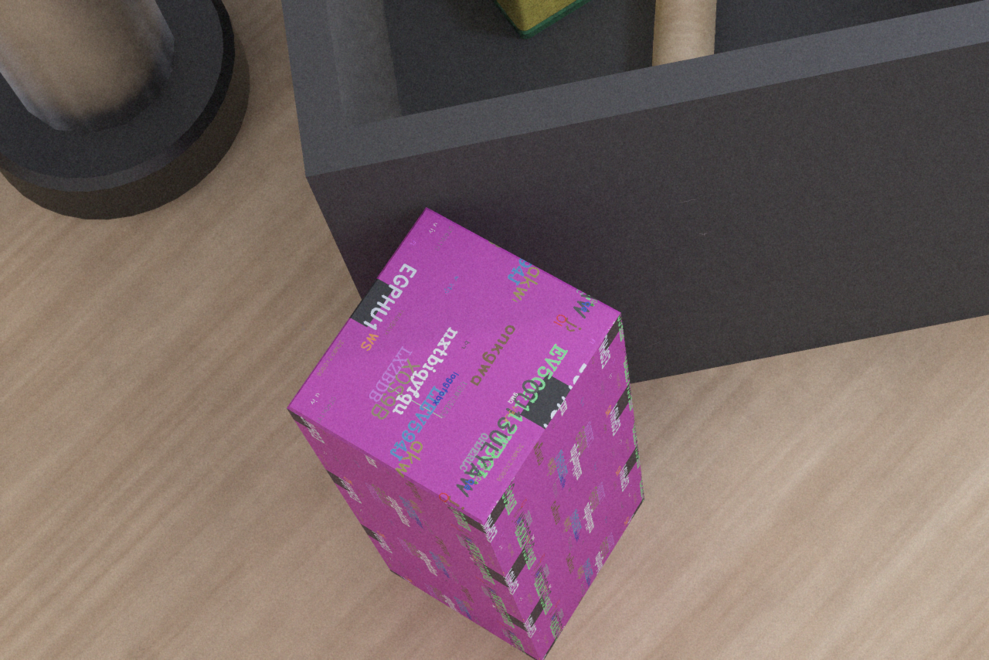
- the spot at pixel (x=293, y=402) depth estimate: 54.7 centimeters
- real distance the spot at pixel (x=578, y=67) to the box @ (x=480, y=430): 29.3 centimeters
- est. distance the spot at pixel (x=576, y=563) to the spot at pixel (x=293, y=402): 16.1 centimeters
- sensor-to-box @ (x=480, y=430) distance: 53.7 centimeters
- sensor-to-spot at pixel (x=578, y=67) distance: 79.2 centimeters
